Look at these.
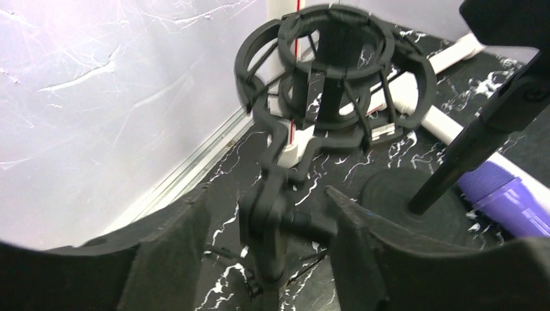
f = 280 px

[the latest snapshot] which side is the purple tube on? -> Right
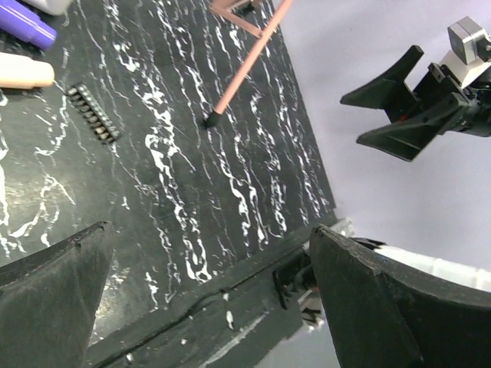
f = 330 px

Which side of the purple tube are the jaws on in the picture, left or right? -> Right
